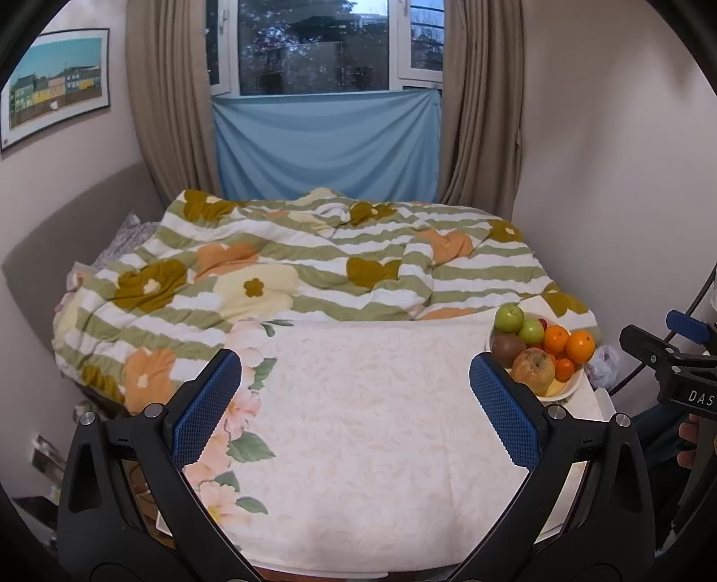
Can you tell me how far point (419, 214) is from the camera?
126.3 centimetres

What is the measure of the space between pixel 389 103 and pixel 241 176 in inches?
37.89

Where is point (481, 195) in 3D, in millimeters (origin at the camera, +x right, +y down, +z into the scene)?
(739, -461, 1467)

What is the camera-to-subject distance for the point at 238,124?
132.1cm

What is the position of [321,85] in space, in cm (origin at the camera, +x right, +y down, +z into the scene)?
(-19.4, -103.1, 124.5)

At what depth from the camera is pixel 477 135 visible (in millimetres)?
1221

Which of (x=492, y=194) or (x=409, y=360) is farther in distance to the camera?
(x=492, y=194)

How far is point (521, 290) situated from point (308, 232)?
31.82 inches

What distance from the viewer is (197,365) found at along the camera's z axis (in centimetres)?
60.4

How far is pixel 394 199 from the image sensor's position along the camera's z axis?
163.6cm

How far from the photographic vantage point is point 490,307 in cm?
70.4

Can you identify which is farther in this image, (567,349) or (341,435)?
(567,349)

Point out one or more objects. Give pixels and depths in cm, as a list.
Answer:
- bowl (568, 390): 31.4 cm

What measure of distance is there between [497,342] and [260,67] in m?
1.66

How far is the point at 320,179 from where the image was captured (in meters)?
1.55

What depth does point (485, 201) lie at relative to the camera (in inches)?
58.27

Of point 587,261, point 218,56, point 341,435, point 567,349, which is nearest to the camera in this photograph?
point 341,435

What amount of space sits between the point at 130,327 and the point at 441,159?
1.62 meters
